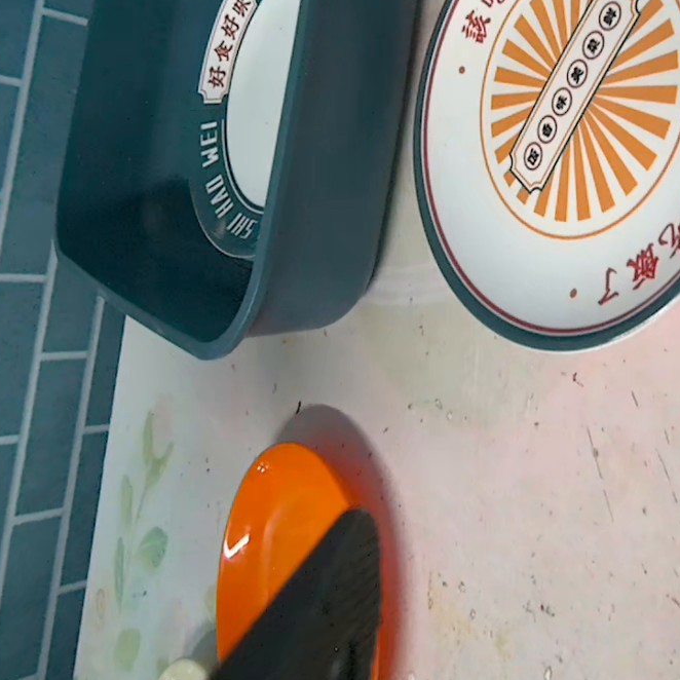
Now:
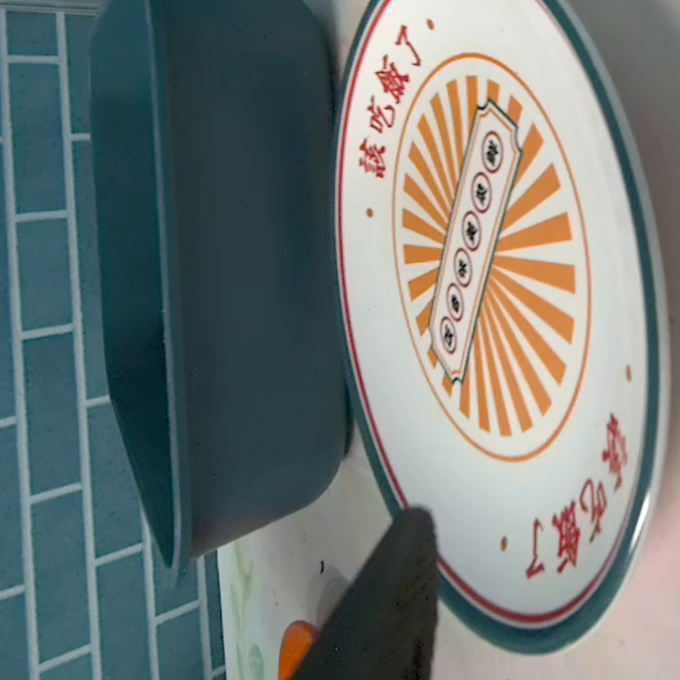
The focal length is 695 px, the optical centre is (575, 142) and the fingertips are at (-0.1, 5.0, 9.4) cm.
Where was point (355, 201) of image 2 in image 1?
[450, 62]
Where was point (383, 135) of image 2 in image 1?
[492, 9]
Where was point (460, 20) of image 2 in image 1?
out of view
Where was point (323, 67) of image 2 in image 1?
out of view
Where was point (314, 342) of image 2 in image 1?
[366, 190]
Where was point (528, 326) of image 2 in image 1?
[624, 133]
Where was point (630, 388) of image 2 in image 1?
out of view
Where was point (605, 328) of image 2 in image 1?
out of view
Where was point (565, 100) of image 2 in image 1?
out of view
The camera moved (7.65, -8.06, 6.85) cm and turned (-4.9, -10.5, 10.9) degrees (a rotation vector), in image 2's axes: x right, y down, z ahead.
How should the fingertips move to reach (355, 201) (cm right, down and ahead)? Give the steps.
In image 1: (450, 62)
Lens distortion: small
With the camera's turn undone = (450, 62) rotated by (4.9, 10.5, -10.9) degrees = (559, 16)
Parallax in x = 559 - 355 = 204 px
Pixels from centre = 559 - 575 = -16 px
Depth = (focal length * move right - pixels from centre * move ahead) / parallax = (695 * 7.65 - (-16) * 6.85) / 204 = (5316.75 - (-109.6)) / 204 = 5426.35 / 204 = 26.6 cm
Right of the camera: about -8.4 cm
Down from the camera: about 2.1 cm
From the fingertips = (right, down, depth) - fingertips = (-8.4, 2.1, 26.6) - (-0.1, 5.0, 9.4) = (-8.3, -2.9, 17.2) cm
Would the fingertips close on that exact spot? no
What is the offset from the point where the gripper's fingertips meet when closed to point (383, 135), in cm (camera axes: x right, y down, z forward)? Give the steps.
In image 1: (492, 9)
Lens distortion: small
With the camera's turn undone = (492, 9) rotated by (4.9, 10.5, -10.9) degrees = (589, -46)
Parallax in x = 589 - 383 = 206 px
Pixels from centre = 589 - 575 = 14 px
Depth = (focal length * move right - pixels from centre * move ahead) / parallax = (695 * 7.65 - 14 * 6.85) / 206 = (5316.75 - 95.9) / 206 = 5220.85 / 206 = 25.3 cm
Right of the camera = (x - centre x) * depth / focal length = (383 - 575) * 25.3 / 695 = -7.0 cm
Down from the camera = (y - centre y) * depth / focal length = (135 - 142) * 25.3 / 695 = -0.3 cm
From the fingertips = (right, down, depth) - fingertips = (-7.0, -0.3, 25.3) - (-0.1, 5.0, 9.4) = (-6.9, -5.3, 15.9) cm
Would the fingertips close on that exact spot? no
